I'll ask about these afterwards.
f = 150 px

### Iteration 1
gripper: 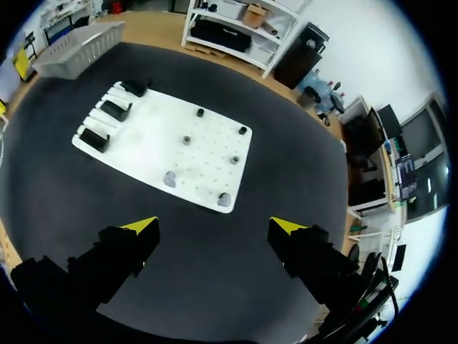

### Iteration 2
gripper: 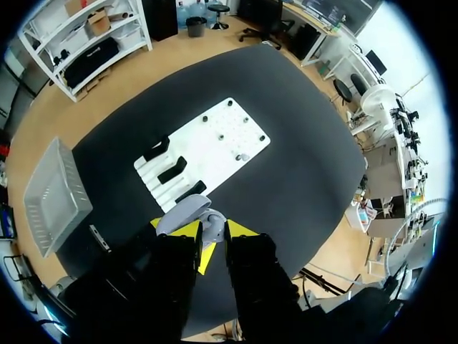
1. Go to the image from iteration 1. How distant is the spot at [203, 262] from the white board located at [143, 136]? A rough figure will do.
The spot at [203, 262] lies at a distance from the white board located at [143, 136] of about 21 cm.
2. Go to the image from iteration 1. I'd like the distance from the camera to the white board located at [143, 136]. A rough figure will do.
The scene depth at the white board located at [143, 136] is 21 cm.
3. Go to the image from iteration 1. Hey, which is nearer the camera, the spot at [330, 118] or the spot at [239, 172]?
Depth-wise, of the spot at [330, 118] and the spot at [239, 172], the nearer is the spot at [239, 172].
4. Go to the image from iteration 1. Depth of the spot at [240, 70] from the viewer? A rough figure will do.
Relative to the camera, the spot at [240, 70] sits at a depth of 156 cm.
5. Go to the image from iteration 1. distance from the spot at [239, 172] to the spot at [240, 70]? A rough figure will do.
distance from the spot at [239, 172] to the spot at [240, 70] is roughly 179 cm
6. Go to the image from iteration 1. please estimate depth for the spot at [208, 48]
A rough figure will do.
Looking through the camera, the spot at [208, 48] is about 151 cm away.
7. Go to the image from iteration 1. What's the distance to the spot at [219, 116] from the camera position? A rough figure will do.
The distance from the camera to the spot at [219, 116] comes out to 26 cm.
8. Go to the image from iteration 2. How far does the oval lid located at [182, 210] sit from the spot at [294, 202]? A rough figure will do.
From the spot at [294, 202] to the oval lid located at [182, 210] it is 33 cm.
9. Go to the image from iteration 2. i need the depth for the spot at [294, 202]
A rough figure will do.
The spot at [294, 202] is at a depth of 34 cm.
